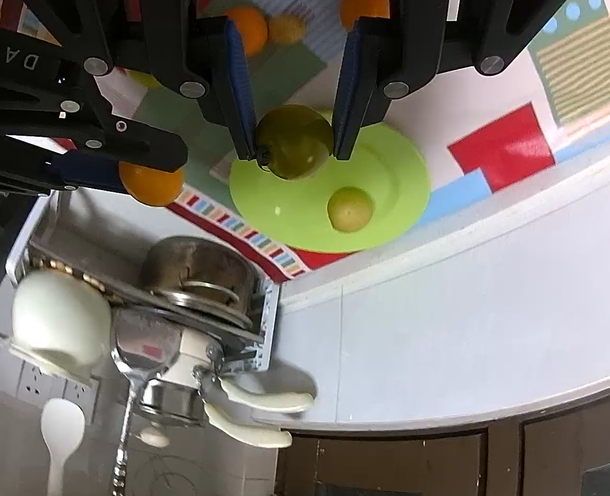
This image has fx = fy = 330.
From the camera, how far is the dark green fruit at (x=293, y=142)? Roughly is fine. 103 mm
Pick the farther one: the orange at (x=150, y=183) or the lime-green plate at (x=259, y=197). The lime-green plate
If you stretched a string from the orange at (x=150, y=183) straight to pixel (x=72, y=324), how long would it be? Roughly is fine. 279 mm
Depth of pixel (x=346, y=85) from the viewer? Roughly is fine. 85 mm
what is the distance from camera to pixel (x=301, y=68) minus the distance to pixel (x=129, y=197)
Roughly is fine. -164 mm
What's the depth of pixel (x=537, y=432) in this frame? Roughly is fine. 239 mm
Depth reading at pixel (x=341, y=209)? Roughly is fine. 338 mm
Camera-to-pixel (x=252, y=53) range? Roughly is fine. 205 mm
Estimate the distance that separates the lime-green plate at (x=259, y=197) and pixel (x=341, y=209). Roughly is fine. 99 mm
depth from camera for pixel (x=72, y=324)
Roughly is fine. 303 mm
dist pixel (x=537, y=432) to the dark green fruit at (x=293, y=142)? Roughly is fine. 372 mm
